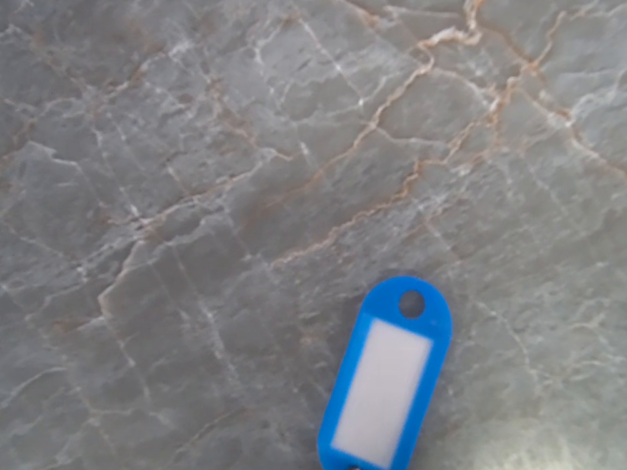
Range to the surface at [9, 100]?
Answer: ~0.111 meters
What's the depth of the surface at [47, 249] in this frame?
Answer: ~0.109 meters
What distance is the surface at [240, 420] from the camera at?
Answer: ~0.102 meters
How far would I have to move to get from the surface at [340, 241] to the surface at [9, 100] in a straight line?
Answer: ~0.084 meters
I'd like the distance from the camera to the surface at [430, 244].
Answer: ~0.097 meters
